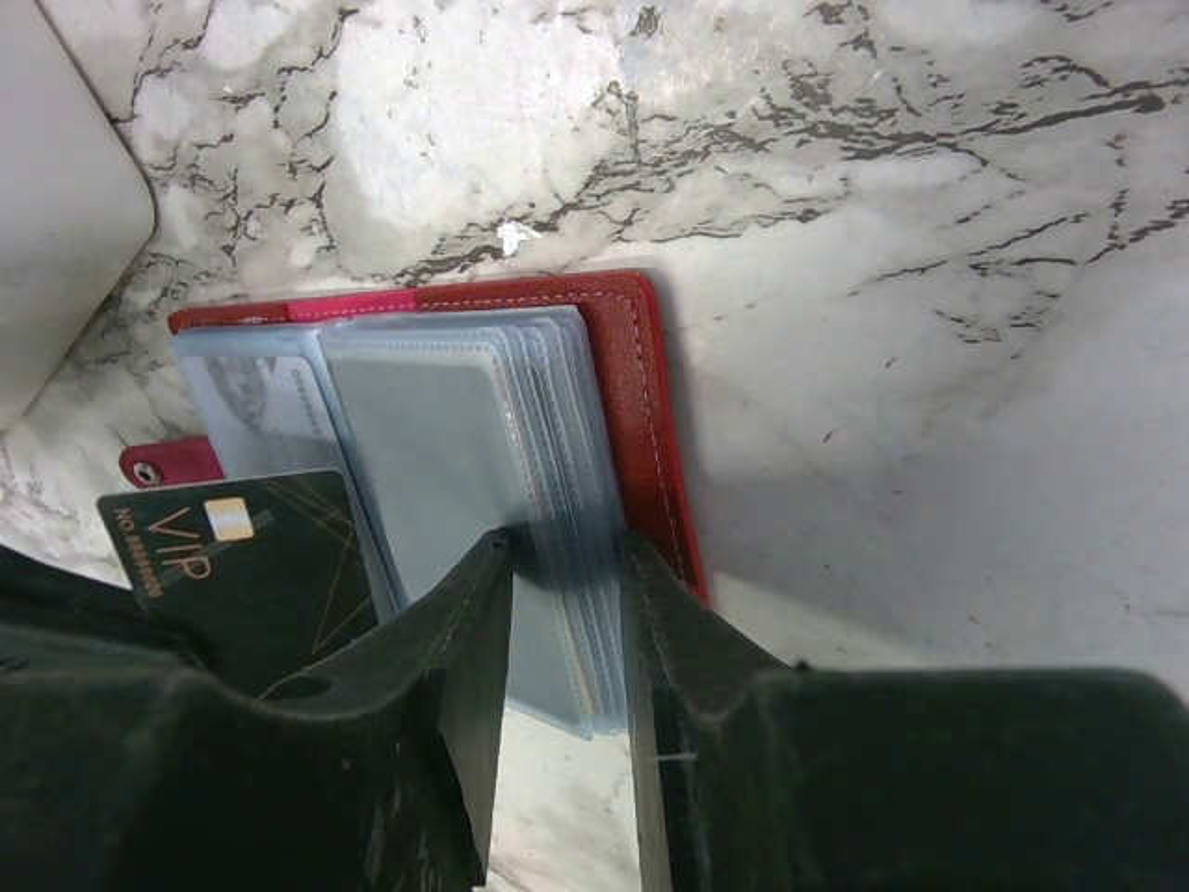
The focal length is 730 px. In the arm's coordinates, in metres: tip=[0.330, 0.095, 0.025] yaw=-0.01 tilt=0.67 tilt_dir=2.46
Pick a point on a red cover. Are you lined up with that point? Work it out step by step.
Red cover: pixel (617, 301)
Going straight down, the gripper lands at: (571, 546)
Offset right in the image ≈ 0.007 m
Offset up in the image ≈ 0.050 m
Image right, in the arm's axes = (cos(yaw), sin(yaw)) = (cos(-0.01), sin(-0.01)) = (1.000, -0.010)
Image up, in the arm's axes = (-sin(yaw), cos(yaw)) = (0.010, 1.000)
Move = offset right * image right + offset up * image up = 0.007 * (1.000, -0.010) + 0.050 * (0.010, 1.000) = (0.007, 0.050) m
Goal = tip + move = (0.330, 0.095) + (0.007, 0.050) = (0.337, 0.145) m
Distance to move = sqrt(0.007^2 + 0.050^2) = 0.050 m
Lined up (within 0.02 m)? 0.050 >= 0.02, so no
